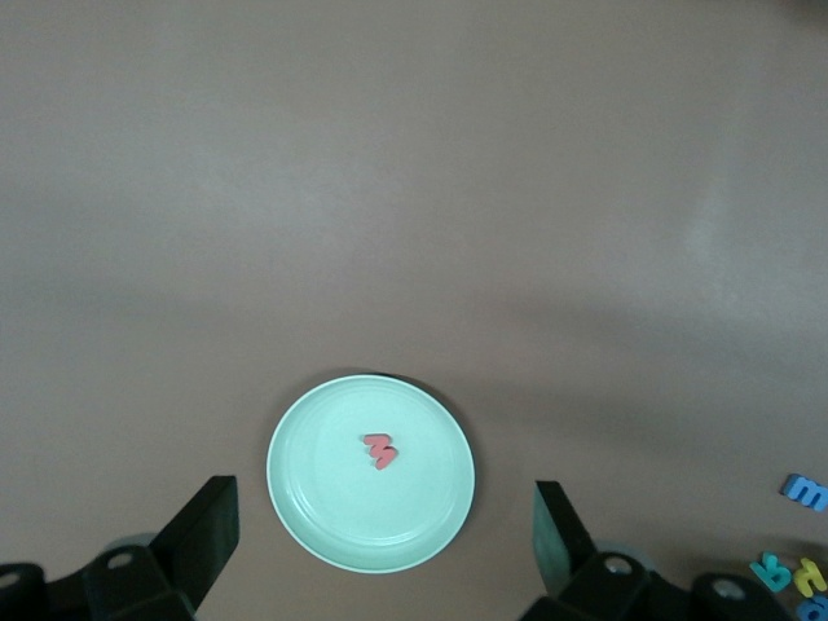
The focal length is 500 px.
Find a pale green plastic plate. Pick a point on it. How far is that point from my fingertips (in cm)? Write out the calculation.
Where the fingertips would meet: pixel (386, 505), depth ≈ 16.4 cm
Pale green plastic plate: pixel (369, 520), depth ≈ 50.5 cm
Forward = object depth - fingertip depth = 50.5 - 16.4 = 34.1 cm
Right of the fingertips ≈ -3.9 cm
Down from the fingertips ≈ 14.4 cm
Total distance = sqrt(forward^2 + right^2 + down^2) = sqrt(34.1^2 + (-3.9)^2 + 14.4^2) = 37.2 cm
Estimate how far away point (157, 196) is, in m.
0.481
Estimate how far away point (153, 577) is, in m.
0.098
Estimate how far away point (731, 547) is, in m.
0.494
